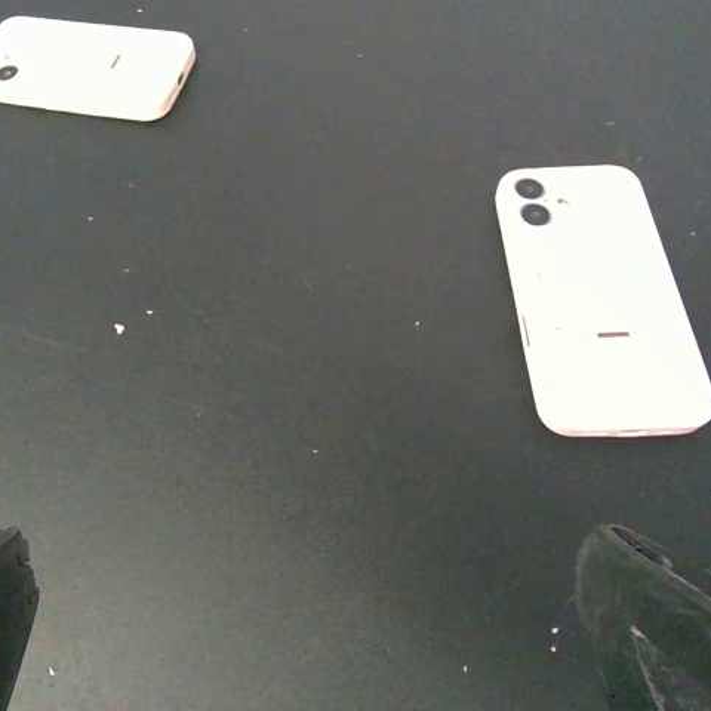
[request] Could a parallel gripper set to 2.2 inches close around the phone near (615, 366)?
[reply] No
